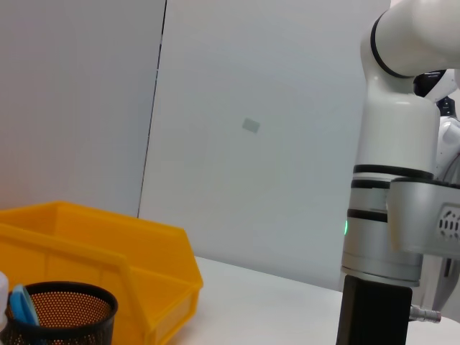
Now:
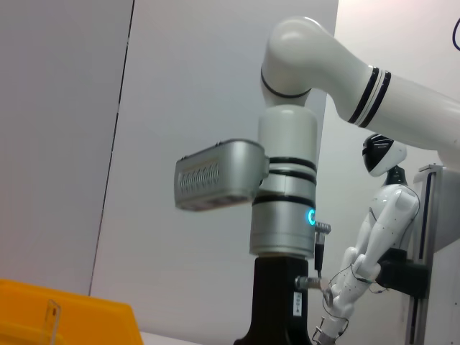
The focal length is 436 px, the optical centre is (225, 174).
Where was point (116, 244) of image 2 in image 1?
[163, 170]
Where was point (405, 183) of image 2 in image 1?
[454, 116]
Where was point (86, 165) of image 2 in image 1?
[133, 91]
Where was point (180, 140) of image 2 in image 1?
[226, 65]
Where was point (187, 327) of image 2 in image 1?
[232, 252]
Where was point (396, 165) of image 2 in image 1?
[446, 96]
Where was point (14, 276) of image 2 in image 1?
[69, 198]
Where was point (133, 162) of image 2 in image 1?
[178, 88]
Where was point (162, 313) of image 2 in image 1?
[207, 238]
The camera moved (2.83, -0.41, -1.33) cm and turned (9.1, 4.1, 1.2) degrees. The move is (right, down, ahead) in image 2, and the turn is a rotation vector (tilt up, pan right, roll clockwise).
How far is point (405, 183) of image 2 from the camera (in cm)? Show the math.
Same point in image 1: (454, 116)
Lens distortion: small
Corrected for the turn = (454, 116) rotated by (-9.1, -4.1, -1.2) degrees = (413, 182)
Shift in x = 413 − 405 = 8 px, too small to triangulate
Depth ≈ 199.0 cm
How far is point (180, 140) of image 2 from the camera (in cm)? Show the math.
Same point in image 1: (226, 65)
Lens distortion: small
Corrected for the turn = (226, 65) rotated by (-9.1, -4.1, -1.2) degrees = (194, 137)
Shift in x = 194 − 180 = 14 px
Pixels from centre = 194 − 225 = -31 px
Depth = (focal length × move right − pixels from centre × move ahead) / shift = (436 × 2.83 − (-31) × (-1.33)) / 14 = (1233.88 − 41.23) / 14 = 1192.65 / 14 = 85.2 cm
